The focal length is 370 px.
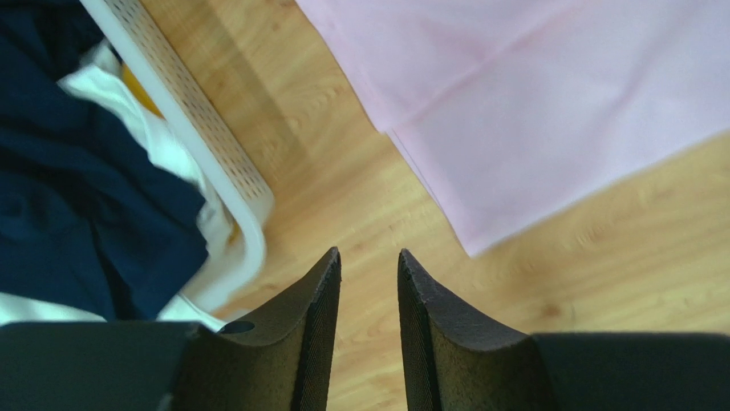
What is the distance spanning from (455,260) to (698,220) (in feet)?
0.605

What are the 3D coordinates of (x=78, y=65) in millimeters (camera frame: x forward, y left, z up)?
(280, 223, 110)

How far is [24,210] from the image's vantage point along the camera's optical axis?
245 mm

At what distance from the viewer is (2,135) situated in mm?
244

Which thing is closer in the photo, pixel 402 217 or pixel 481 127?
pixel 481 127

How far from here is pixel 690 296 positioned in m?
0.294

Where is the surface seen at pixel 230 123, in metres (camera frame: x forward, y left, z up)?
(0.346, 0.131, 0.081)

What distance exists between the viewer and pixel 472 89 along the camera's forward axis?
0.945 feet

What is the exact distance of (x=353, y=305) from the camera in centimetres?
37.2

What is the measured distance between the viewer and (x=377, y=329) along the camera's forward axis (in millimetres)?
374

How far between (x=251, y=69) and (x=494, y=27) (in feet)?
0.672

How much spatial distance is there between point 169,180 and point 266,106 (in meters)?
0.110

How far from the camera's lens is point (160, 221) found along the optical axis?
10.33 inches

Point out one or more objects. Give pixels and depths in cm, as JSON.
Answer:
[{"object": "white cloth", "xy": [128, 111], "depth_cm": 27.1}]

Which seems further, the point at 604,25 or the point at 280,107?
the point at 280,107

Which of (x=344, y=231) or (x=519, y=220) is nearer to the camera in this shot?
(x=519, y=220)

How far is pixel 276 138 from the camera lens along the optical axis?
33.9cm

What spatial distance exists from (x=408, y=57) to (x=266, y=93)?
0.129 metres
